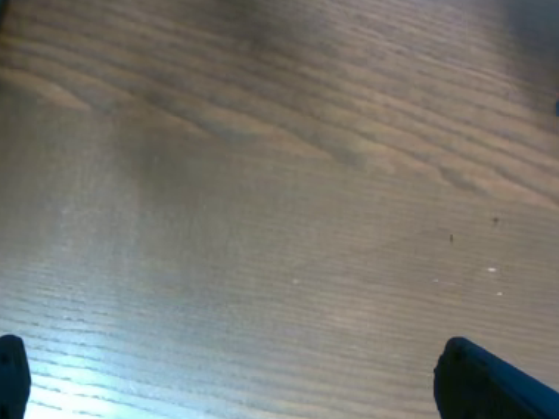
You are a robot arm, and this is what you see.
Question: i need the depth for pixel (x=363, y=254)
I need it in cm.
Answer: 33.3cm

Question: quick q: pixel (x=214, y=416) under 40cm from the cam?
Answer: yes

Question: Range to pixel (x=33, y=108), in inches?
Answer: 10.9in

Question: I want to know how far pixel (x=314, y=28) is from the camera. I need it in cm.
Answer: 33.2cm

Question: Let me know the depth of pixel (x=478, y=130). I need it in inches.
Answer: 14.3in

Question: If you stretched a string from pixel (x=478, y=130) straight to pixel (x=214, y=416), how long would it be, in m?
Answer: 0.270m

